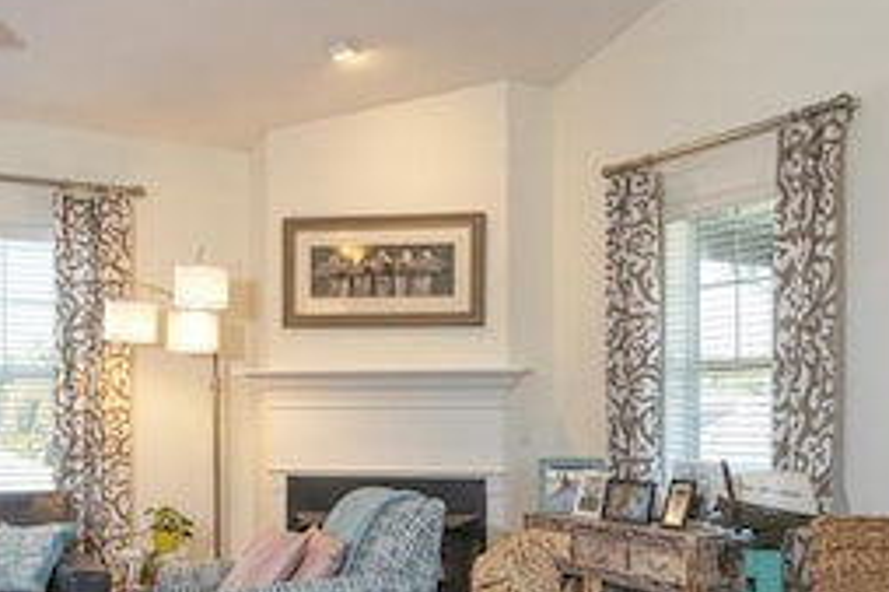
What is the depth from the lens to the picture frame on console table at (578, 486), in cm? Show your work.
Opposite edges: (538, 472), (609, 472)
Physical size across the view ≈ 33.9 cm
Apparent size = 609 − 538 = 71 px
Focal length ≈ 1070 px
Depth = focal length × physical size ÷ apparent size = 1070 × 33.9 ÷ 71 = 510.9 cm
